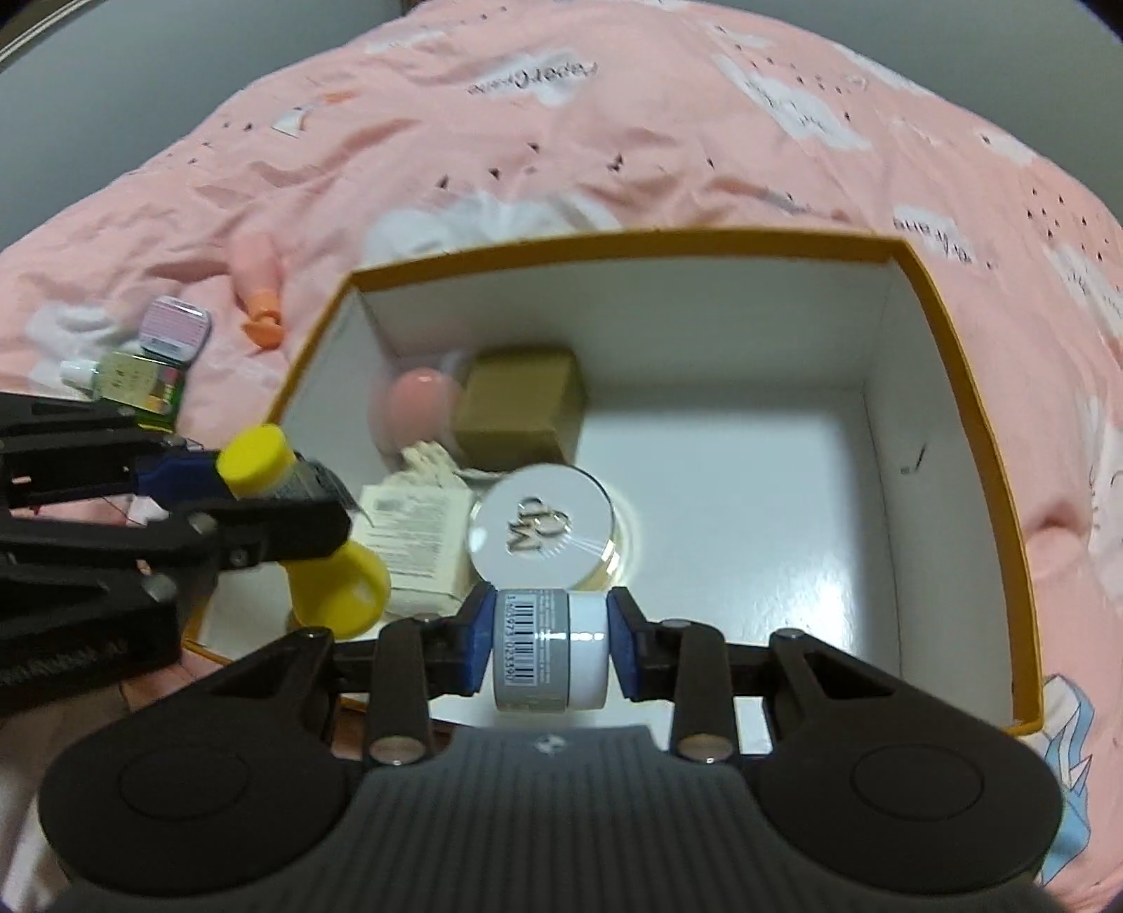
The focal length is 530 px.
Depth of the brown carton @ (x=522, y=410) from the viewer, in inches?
10.8 inches.
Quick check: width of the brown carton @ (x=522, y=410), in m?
0.077 meters.
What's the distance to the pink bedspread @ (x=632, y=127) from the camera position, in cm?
45.2 centimeters.
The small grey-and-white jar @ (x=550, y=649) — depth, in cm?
12.1 centimeters.
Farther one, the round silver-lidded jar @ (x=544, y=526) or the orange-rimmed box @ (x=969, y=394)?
The round silver-lidded jar.
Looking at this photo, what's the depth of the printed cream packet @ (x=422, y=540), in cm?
26.7 centimeters.
